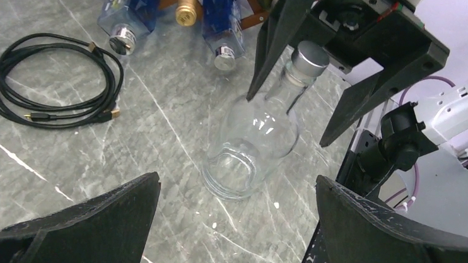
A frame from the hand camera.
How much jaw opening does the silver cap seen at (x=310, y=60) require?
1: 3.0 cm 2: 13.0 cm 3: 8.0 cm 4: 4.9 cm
1
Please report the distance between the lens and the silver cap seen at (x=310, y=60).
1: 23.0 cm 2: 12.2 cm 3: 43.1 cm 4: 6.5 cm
1
